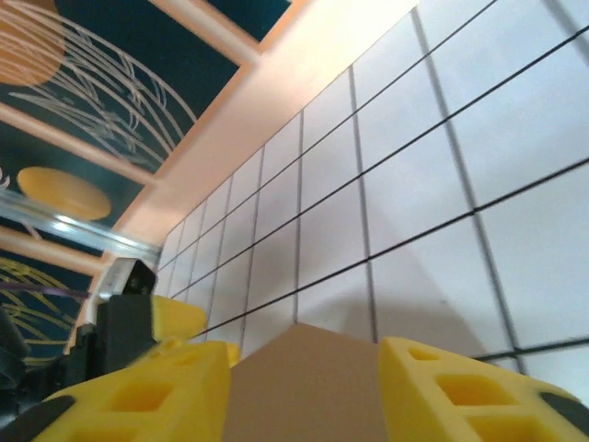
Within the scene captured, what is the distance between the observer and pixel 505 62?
29.2 centimetres

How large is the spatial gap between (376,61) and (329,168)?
0.146 m

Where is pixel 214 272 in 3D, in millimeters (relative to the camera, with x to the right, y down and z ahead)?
(-126, 75, 577)

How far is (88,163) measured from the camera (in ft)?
2.237

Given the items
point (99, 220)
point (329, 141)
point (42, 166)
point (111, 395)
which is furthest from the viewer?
point (99, 220)

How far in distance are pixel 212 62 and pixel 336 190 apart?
0.859 ft

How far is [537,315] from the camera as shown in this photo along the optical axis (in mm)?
205

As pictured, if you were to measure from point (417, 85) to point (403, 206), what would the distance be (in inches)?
5.44

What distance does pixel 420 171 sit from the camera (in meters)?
0.320

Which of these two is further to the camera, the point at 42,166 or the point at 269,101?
the point at 42,166

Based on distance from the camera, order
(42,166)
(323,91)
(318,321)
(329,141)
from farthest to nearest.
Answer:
(42,166)
(323,91)
(329,141)
(318,321)

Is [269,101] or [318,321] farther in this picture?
[269,101]

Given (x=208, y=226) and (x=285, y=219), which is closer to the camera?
(x=285, y=219)

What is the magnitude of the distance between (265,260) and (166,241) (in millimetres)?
481

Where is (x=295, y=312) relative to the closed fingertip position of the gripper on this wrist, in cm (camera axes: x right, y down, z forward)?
(0.0, 5.7, 28.5)

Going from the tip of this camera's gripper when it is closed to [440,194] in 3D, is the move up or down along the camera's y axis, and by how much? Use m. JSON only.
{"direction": "up", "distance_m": 0.059}

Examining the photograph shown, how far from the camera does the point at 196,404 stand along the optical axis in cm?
7.0

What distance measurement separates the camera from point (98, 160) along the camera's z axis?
0.676 m

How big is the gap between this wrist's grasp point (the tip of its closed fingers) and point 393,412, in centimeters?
2.5

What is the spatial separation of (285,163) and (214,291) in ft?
0.719

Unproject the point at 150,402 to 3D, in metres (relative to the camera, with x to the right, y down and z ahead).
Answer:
(-0.028, 0.035, 0.071)

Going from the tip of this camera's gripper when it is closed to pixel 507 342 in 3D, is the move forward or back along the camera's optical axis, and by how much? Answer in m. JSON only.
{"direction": "forward", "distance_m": 0.119}

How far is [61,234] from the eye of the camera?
81.5 centimetres

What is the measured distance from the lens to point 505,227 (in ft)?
0.787

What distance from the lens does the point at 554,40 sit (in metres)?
0.265

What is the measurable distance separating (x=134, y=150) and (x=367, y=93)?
43.2 cm

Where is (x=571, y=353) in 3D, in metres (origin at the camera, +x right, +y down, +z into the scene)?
(0.144, 0.067, 0.187)
